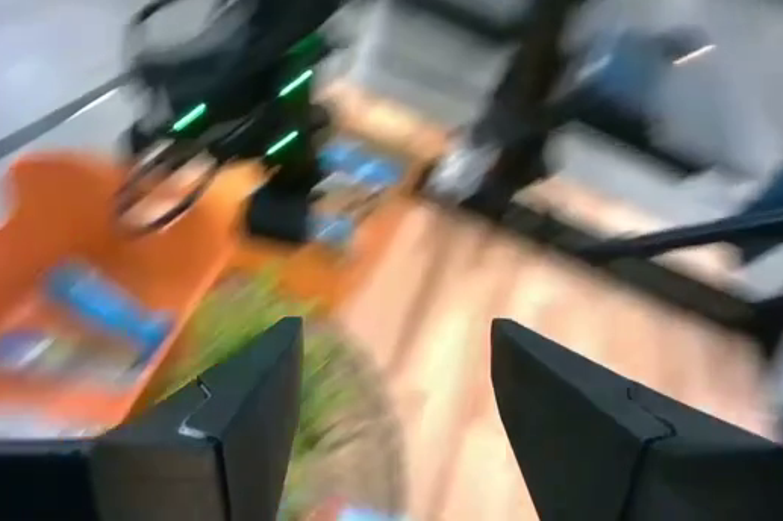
[request] The gripper must shift which way to line up with the orange tray at column 31, row 279, left or right?
[reply] left
[request] What advance is still needed to bring the fingertips level with the orange tray at column 31, row 279? [metres]
[reply] 0.284
